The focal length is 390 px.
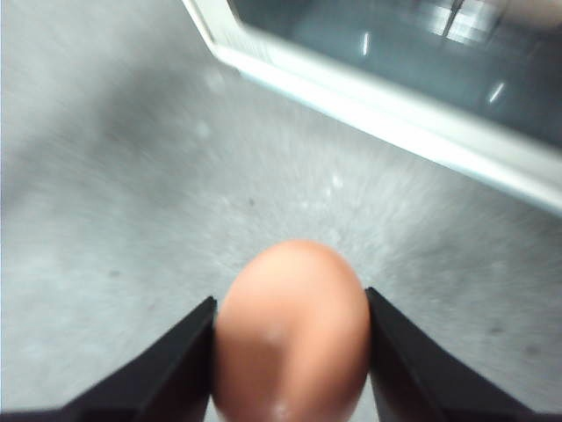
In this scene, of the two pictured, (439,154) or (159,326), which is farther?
(159,326)

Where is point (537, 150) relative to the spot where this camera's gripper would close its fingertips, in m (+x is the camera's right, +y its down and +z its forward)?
(0.136, -0.062, 0.095)

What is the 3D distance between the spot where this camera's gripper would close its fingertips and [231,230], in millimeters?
195

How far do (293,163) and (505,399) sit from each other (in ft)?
0.862

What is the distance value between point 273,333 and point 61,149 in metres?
0.353

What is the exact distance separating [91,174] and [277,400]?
32.6 centimetres

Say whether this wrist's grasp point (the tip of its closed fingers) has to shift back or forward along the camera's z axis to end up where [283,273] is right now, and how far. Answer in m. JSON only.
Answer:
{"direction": "back", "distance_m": 0.025}

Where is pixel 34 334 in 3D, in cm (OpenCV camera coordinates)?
(-20.1, 9.9, 31.5)

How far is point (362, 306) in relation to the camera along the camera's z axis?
0.321 feet

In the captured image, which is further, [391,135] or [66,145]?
[66,145]

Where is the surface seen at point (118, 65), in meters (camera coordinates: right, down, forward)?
(-0.162, -0.138, 0.382)

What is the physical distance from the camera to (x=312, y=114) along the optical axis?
32.8 cm

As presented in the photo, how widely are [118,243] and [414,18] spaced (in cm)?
29.5

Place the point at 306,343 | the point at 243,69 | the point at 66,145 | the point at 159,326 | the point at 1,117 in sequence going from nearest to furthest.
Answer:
1. the point at 306,343
2. the point at 159,326
3. the point at 243,69
4. the point at 66,145
5. the point at 1,117

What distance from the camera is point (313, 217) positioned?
0.303 metres

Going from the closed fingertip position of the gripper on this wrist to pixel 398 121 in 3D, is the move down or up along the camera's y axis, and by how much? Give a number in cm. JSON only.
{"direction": "up", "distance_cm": 9.0}

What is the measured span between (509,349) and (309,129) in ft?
0.692

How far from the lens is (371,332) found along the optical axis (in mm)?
97

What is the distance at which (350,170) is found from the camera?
0.308 meters

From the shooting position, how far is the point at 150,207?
1.085 ft

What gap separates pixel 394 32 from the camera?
310mm

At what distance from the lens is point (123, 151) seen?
352mm

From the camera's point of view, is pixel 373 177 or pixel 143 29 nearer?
pixel 373 177

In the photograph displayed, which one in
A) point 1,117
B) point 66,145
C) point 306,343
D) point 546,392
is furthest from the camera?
point 1,117

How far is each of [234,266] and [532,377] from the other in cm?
21.1

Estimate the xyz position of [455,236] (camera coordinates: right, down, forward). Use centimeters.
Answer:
(11.8, 1.9, 28.0)

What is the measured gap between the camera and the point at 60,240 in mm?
336
